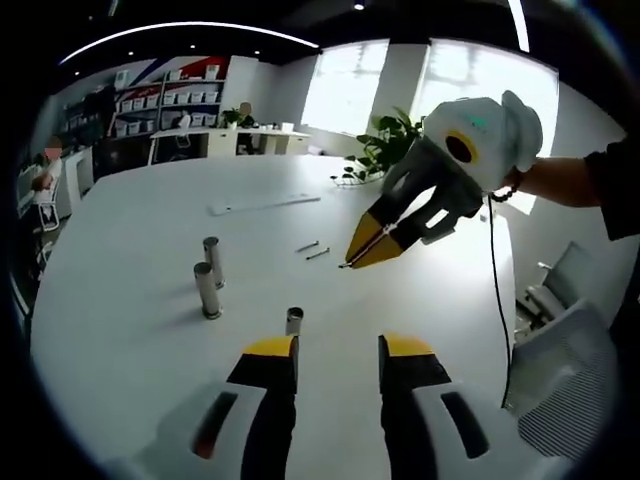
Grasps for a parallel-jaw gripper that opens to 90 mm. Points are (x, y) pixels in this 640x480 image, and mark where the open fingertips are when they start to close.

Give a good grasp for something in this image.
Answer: [[189, 294], [225, 287]]

